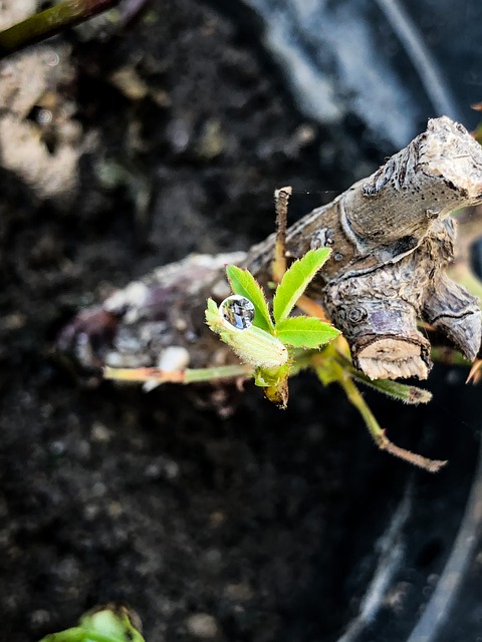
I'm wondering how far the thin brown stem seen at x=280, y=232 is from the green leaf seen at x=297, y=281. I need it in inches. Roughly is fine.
1 in
